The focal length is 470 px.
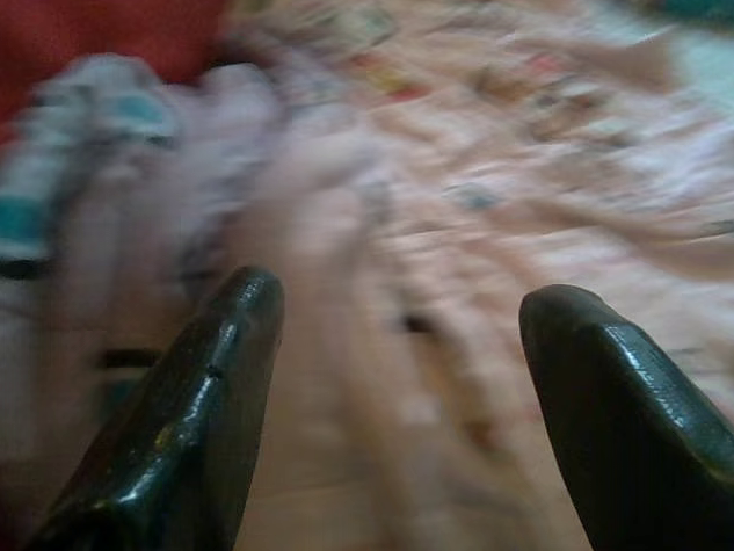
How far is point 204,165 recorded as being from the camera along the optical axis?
11.20 inches

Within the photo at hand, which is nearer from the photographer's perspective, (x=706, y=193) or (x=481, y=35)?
(x=706, y=193)

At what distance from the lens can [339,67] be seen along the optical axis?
621 mm

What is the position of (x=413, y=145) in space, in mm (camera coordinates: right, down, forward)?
(50, -140, 505)

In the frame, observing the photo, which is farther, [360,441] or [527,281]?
[527,281]

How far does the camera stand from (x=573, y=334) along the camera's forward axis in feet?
0.26

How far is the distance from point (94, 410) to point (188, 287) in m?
0.08

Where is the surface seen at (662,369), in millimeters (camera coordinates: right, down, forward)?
(41, 13, 65)

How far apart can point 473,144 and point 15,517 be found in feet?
1.62

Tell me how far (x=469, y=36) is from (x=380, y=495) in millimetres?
763

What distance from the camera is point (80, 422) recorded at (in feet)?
0.78

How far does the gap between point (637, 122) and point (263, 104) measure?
1.731ft

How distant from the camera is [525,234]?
39.7cm

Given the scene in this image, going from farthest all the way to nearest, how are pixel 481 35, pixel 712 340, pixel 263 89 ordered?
pixel 481 35 → pixel 263 89 → pixel 712 340

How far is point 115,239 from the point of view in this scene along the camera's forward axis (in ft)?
0.81

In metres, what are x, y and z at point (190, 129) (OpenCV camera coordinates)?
(-0.118, -0.098, 0.314)

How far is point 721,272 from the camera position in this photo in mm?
404

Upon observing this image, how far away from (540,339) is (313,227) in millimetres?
181

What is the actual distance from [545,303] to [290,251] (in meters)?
0.17

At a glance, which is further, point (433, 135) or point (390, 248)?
point (433, 135)

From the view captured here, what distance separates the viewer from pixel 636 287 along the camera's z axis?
0.37 m

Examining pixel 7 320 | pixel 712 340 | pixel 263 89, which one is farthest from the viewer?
pixel 263 89

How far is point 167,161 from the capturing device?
0.914 ft
